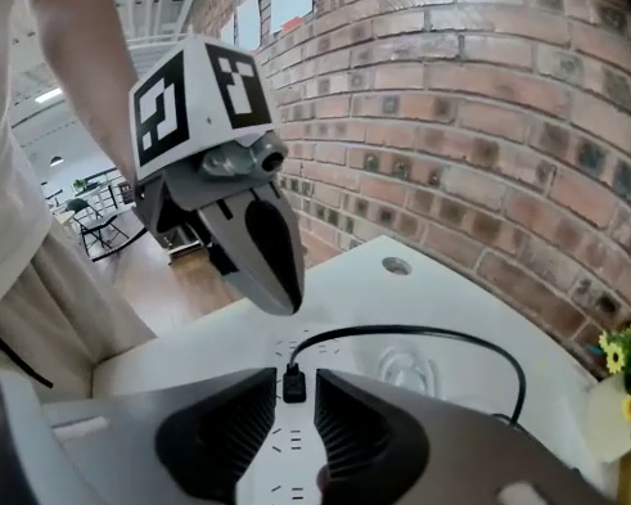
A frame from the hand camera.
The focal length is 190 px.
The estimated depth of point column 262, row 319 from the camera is nine inches.
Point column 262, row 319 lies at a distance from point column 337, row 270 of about six inches.
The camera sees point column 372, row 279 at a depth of thirteen inches.
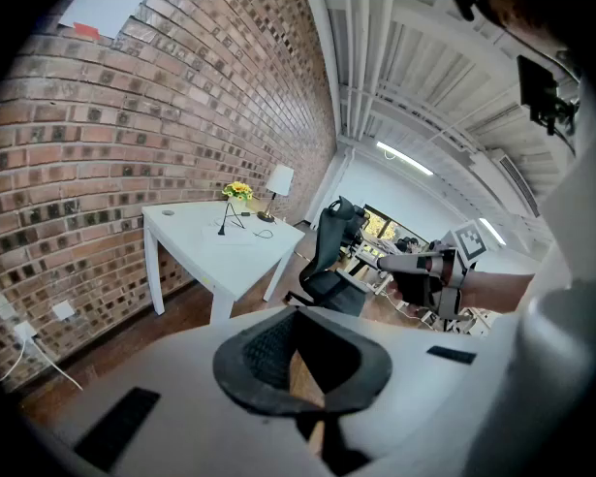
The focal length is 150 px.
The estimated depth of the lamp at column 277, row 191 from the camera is thirty-four inches.
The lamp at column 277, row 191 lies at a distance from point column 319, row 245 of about nineteen inches.
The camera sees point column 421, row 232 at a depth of one hundred thirty-two inches.
